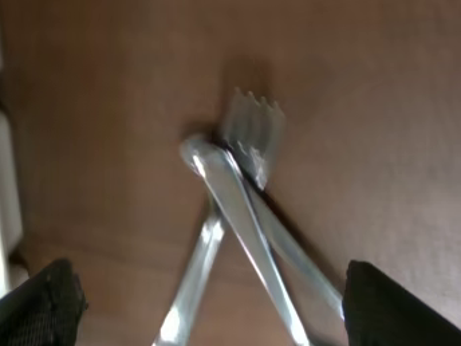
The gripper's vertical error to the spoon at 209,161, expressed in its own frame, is 4 cm down.
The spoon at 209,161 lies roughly 12 cm from the fingertips.
